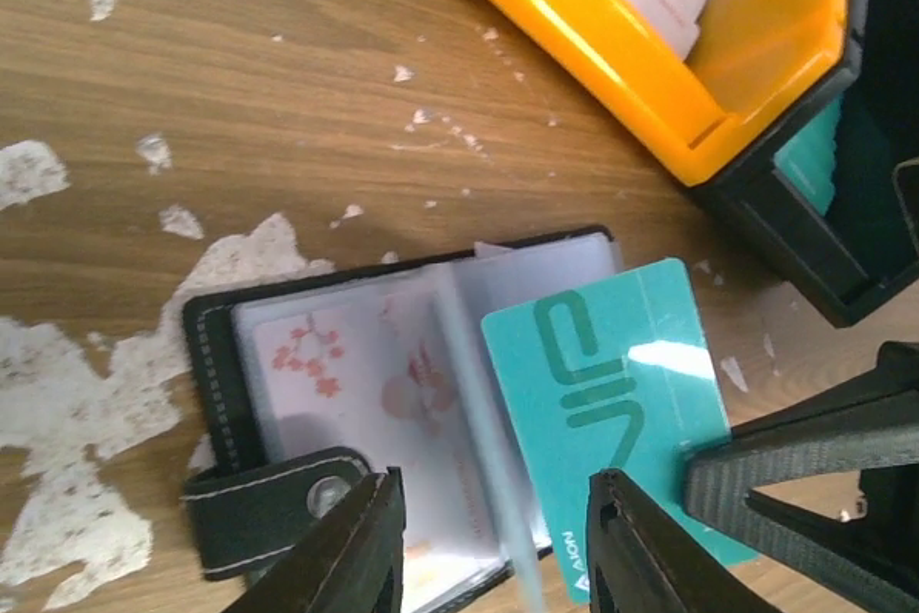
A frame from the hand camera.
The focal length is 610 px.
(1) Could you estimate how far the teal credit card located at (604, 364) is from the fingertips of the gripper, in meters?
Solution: The fingertips are 0.07 m from the teal credit card located at (604, 364).
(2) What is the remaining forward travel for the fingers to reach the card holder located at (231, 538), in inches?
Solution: Approximately 1 in.
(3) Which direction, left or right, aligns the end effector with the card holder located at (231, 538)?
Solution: Confirmed: left.
